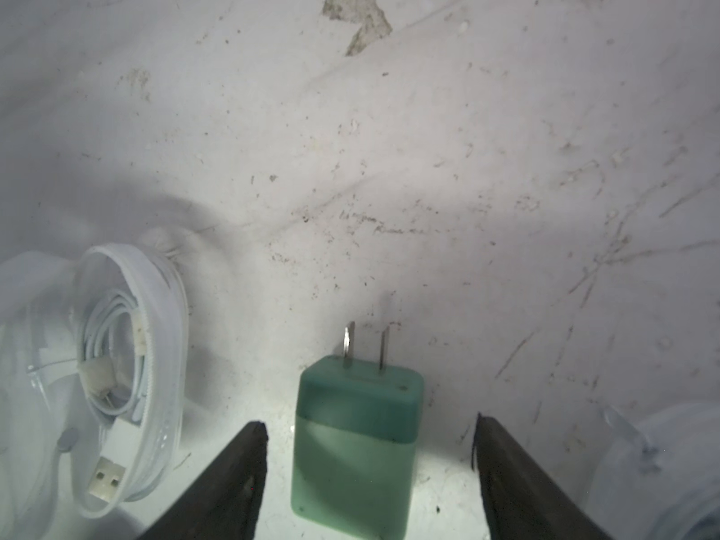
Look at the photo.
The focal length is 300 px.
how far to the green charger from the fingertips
0.006 m.
